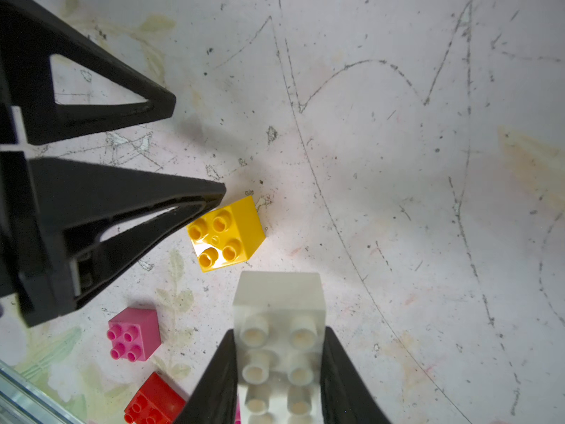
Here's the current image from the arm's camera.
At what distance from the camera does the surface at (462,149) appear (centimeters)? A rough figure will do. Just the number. 14
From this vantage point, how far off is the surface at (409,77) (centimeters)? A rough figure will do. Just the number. 14
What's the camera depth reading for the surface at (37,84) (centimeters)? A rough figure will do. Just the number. 11
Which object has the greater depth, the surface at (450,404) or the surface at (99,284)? surface at (450,404)
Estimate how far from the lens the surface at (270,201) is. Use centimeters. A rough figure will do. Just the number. 17
